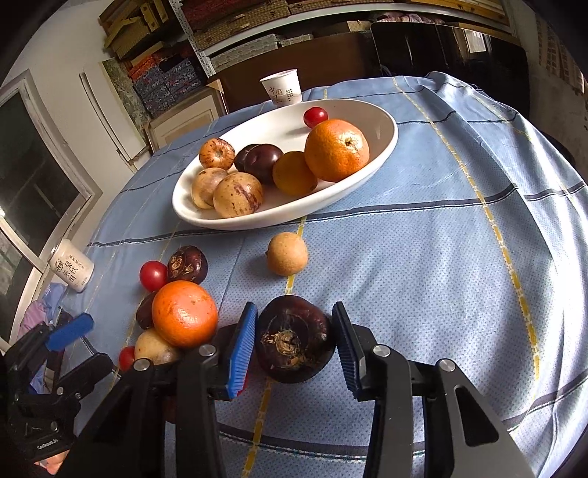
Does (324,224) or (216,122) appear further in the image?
(216,122)

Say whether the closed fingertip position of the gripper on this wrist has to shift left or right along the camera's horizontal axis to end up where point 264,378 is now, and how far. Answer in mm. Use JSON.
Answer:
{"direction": "left", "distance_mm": 20}

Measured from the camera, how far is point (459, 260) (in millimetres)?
120

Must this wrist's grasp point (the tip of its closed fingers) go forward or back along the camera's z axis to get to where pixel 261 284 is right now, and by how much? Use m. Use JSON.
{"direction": "forward", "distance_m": 0.029}

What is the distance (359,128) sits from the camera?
23.5 centimetres

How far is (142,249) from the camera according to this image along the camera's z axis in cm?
24.7

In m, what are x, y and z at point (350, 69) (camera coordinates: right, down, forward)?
(0.274, -0.914, 0.846)

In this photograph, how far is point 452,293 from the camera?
0.110 metres

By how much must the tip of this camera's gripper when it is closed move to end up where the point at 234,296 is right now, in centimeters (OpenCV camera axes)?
(-4.6, -0.3, 3.0)

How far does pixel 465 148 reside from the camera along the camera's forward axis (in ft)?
0.581

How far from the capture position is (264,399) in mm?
109

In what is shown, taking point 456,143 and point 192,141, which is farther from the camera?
point 192,141

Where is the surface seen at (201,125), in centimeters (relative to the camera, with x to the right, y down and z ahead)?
(-56.6, -75.2, 112.1)

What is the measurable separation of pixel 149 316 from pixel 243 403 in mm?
92

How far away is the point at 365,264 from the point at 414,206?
6.7 centimetres

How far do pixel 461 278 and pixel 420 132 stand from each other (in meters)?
0.203

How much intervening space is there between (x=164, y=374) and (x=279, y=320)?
0.199 feet

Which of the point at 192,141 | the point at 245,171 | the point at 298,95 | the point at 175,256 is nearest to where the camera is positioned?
the point at 175,256

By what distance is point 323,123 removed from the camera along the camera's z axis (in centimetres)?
14.2

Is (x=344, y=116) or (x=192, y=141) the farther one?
(x=192, y=141)

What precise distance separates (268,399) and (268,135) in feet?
1.056

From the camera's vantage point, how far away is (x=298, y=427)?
9.4 cm

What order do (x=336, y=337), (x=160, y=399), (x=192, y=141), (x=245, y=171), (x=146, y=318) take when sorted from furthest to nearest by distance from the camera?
(x=192, y=141) > (x=245, y=171) > (x=146, y=318) > (x=336, y=337) > (x=160, y=399)

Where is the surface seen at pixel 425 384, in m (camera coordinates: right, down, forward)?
(0.047, 0.049, 0.062)

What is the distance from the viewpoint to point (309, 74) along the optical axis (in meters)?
0.912

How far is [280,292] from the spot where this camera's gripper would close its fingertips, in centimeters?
2.5

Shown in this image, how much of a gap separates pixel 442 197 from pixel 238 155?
207 millimetres
